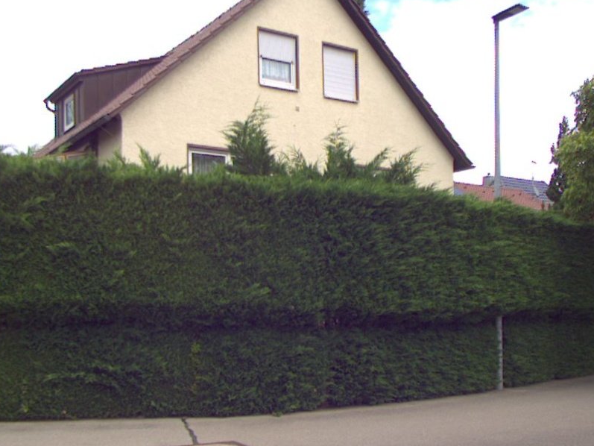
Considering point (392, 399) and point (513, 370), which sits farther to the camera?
point (513, 370)

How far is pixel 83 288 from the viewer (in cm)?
812

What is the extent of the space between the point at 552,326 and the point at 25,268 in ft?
31.5

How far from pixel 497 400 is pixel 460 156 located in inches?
451

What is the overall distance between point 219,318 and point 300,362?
1.24 metres

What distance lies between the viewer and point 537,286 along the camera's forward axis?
1241 centimetres

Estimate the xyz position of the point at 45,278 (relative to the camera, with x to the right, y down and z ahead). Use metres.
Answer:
(-2.78, 0.59, 8.05)

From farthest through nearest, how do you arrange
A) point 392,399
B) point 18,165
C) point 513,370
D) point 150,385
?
point 513,370, point 392,399, point 150,385, point 18,165

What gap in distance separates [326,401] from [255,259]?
226cm

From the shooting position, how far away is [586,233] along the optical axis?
14.0 meters

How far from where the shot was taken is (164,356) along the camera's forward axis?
861 cm

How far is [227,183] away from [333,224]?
4.85 feet

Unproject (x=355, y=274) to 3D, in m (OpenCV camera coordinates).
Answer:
(0.76, 0.65, 9.64)

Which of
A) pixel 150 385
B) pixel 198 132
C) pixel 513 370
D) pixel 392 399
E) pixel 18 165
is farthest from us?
pixel 198 132

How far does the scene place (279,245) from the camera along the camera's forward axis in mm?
9057

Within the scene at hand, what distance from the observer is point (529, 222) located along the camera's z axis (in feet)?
40.1

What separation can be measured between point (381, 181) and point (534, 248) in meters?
3.86

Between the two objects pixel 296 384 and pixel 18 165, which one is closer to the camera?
pixel 18 165

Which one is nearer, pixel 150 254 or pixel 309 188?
pixel 150 254

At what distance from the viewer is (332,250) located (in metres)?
9.40

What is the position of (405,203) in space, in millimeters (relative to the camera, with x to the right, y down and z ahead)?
(1451, -236, 10034)

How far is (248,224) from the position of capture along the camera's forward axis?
8.77 m

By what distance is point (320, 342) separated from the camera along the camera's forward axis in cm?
962
